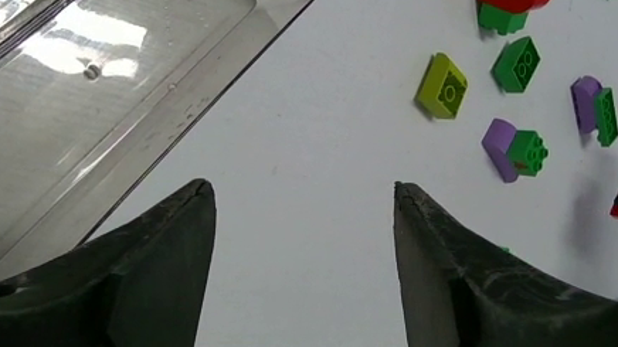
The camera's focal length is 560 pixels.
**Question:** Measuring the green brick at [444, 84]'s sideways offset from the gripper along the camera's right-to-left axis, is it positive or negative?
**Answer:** Negative

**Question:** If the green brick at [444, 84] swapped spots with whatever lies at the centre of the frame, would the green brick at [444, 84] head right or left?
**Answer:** Left

